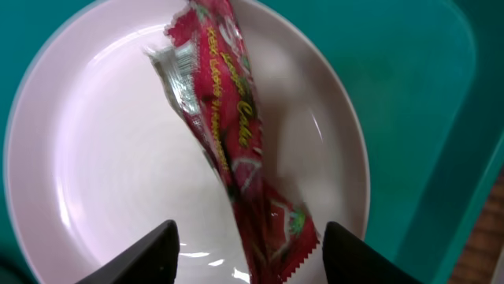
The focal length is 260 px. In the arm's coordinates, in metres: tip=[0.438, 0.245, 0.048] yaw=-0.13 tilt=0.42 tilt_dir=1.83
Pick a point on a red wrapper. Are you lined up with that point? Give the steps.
Red wrapper: at (201, 67)
Spot straight below the gripper: (255, 220)
Offset right in the image ~ -0.022 m
Offset up in the image ~ 0.065 m
Image right, in the arm's axes = (cos(yaw), sin(yaw)) = (cos(-0.13), sin(-0.13)) = (0.992, -0.130)
Image up, in the arm's axes = (-sin(yaw), cos(yaw)) = (0.130, 0.992)
Move = offset right * image right + offset up * image up = -0.022 * (0.992, -0.130) + 0.065 * (0.130, 0.992) = (-0.013, 0.067) m
New position = tip + move = (0.438, 0.245) + (-0.013, 0.067) = (0.425, 0.312) m
Length of the move = sqrt((-0.013)**2 + 0.067**2) = 0.068 m
Lined up (within 0.02 m)? 0.068 >= 0.02, so no
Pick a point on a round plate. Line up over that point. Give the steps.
Round plate: at (109, 173)
Spot straight below the gripper: (255, 220)
Offset right in the image ~ -0.092 m
Offset up in the image ~ 0.012 m
Image right, in the arm's axes = (cos(yaw), sin(yaw)) = (cos(-0.13), sin(-0.13)) = (0.992, -0.130)
Image up, in the arm's axes = (-sin(yaw), cos(yaw)) = (0.130, 0.992)
Move = offset right * image right + offset up * image up = -0.092 * (0.992, -0.130) + 0.012 * (0.130, 0.992) = (-0.090, 0.024) m
New position = tip + move = (0.438, 0.245) + (-0.090, 0.024) = (0.348, 0.269) m
Length of the move = sqrt((-0.090)**2 + 0.024**2) = 0.093 m
Lined up to begin with (within 0.02 m)? 0.093 >= 0.02, so no
